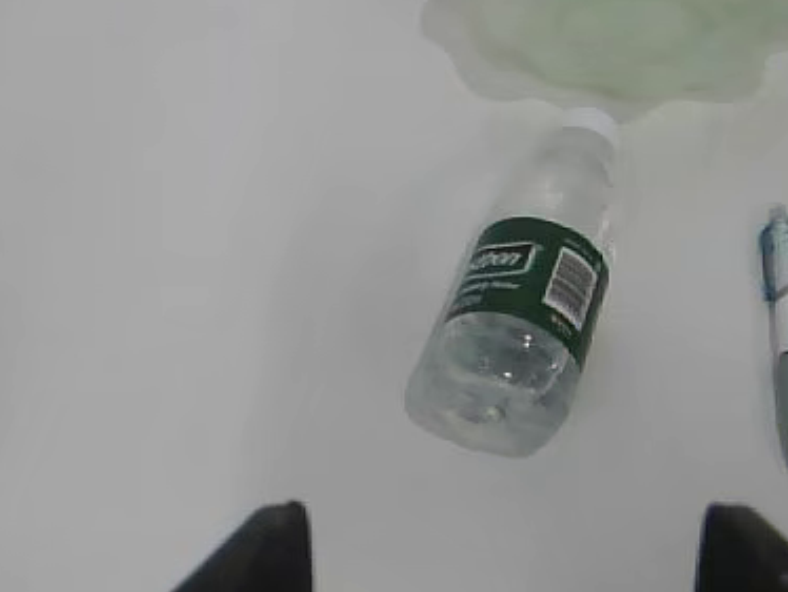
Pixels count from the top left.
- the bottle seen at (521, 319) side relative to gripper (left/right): Right.
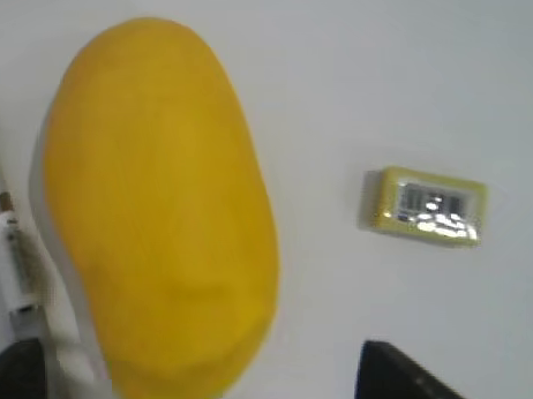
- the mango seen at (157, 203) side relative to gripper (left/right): Left.
